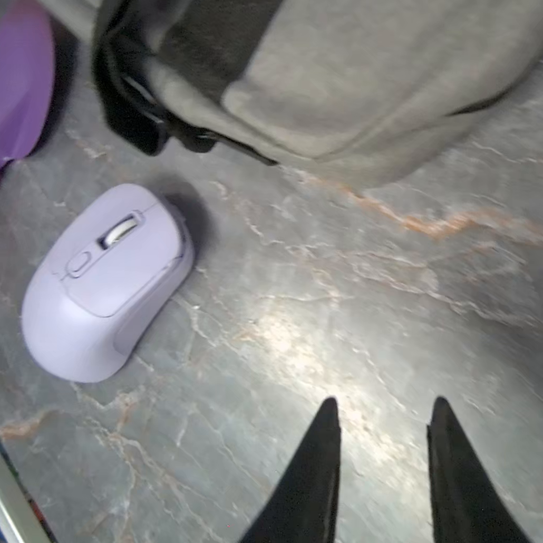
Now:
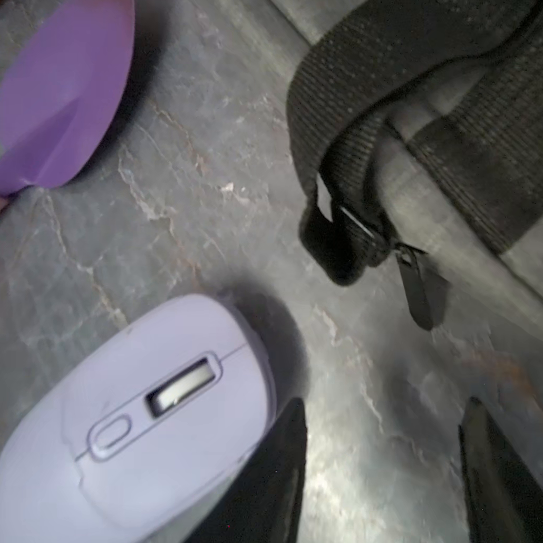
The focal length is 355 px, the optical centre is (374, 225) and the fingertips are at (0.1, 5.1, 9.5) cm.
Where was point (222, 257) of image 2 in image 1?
[146, 167]
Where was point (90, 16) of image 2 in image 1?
[20, 28]
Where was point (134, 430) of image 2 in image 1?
[93, 258]
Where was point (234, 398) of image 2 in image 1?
[154, 233]
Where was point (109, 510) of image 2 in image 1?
[89, 306]
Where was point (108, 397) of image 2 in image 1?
[74, 246]
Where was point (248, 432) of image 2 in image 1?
[166, 251]
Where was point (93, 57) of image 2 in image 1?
[29, 57]
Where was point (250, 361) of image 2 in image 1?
[162, 212]
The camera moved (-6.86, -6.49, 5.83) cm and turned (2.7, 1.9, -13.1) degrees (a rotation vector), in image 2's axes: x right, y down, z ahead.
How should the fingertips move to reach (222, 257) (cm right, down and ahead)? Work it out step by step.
In image 1: (146, 167)
Lens distortion: small
With the camera's turn undone = (146, 167) rotated by (-2.7, -1.9, 13.1) degrees = (149, 131)
Disparity in y = 131 - 257 = -126 px
Pixels from centre = 131 - 225 = -94 px
Depth = (focal length × move down - pixels from centre × move ahead) / disparity = (355 × (-6.49) - (-94) × 5.83) / (-126) = (-2303.95 - (-548.02)) / (-126) = -1755.93 / (-126) = 13.9 cm
Right of the camera = (x - centre x) × depth / focal length = (222 - 374) × 13.9 / 355 = -6.0 cm
Down from the camera = (y - centre y) × depth / focal length = (257 - 225) × 13.9 / 355 = 1.3 cm
From the fingertips = (right, down, depth) - fingertips = (-6.0, 1.3, 13.9) - (0.1, 5.1, 9.5) = (-6.1, -3.8, 4.4) cm
Between the fingers? no
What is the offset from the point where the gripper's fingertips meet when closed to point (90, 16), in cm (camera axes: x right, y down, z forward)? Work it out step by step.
In image 1: (20, 28)
Lens distortion: small
With the camera's turn undone = (20, 28) rotated by (-2.7, -1.9, 13.1) degrees = (60, -32)
Disparity in y = -32 - 16 = -48 px
Pixels from centre = -32 - 225 = -257 px
Depth = (focal length × move down - pixels from centre × move ahead) / disparity = (355 × (-6.49) - (-257) × 5.83) / (-48) = (-2303.95 - (-1498.31)) / (-48) = -805.64 / (-48) = 16.8 cm
Right of the camera ≈ -13.5 cm
Down from the camera ≈ -9.3 cm
From the fingertips = (right, down, depth) - fingertips = (-13.5, -9.3, 16.8) - (0.1, 5.1, 9.5) = (-13.6, -14.4, 7.3) cm
Between the fingers? no
